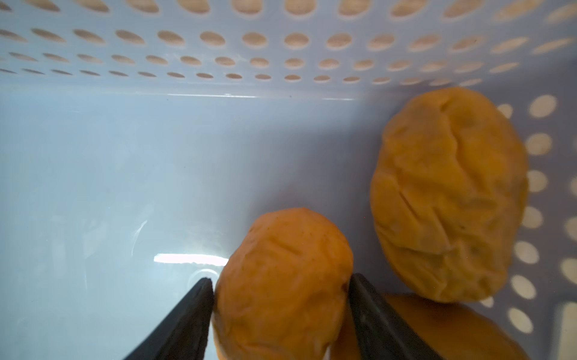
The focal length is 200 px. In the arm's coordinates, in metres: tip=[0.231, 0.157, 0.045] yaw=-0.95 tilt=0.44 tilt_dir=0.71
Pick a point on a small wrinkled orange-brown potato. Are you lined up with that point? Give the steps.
Small wrinkled orange-brown potato: pixel (281, 280)
Going straight down, the gripper lands at: (282, 288)
Offset right in the picture ≈ 0.000 m
Offset up in the picture ≈ 0.014 m
Picture right, in the arm's axes = (cos(yaw), sin(yaw)) = (cos(-0.95), sin(-0.95)) = (0.582, -0.813)
Picture up, in the arm's axes = (-sin(yaw), cos(yaw)) = (0.813, 0.582)
Move = offset right × picture right + offset up × picture up = 0.000 × (0.582, -0.813) + 0.014 × (0.813, 0.582) = (0.011, 0.008) m
Goal = tip + move = (0.231, 0.157) + (0.011, 0.008) = (0.242, 0.165) m
Distance to move = √(0.011² + 0.008²) = 0.014 m
Lined up (within 0.02 m)? 0.014 < 0.02, so yes
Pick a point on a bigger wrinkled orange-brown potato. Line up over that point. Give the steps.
Bigger wrinkled orange-brown potato: pixel (446, 193)
Going straight down, the gripper lands at: (282, 288)
Offset right in the picture ≈ 0.063 m
Offset up in the picture ≈ 0.045 m
Picture right, in the arm's axes = (cos(yaw), sin(yaw)) = (cos(-0.95), sin(-0.95)) = (0.582, -0.813)
Picture up, in the arm's axes = (-sin(yaw), cos(yaw)) = (0.813, 0.582)
Move = offset right × picture right + offset up × picture up = 0.063 × (0.582, -0.813) + 0.045 × (0.813, 0.582) = (0.073, -0.025) m
Goal = tip + move = (0.231, 0.157) + (0.073, -0.025) = (0.304, 0.132) m
Distance to move = √(0.073² + (-0.025)²) = 0.077 m
Lined up before moving (within 0.02 m)? 0.077 ≥ 0.02, so no
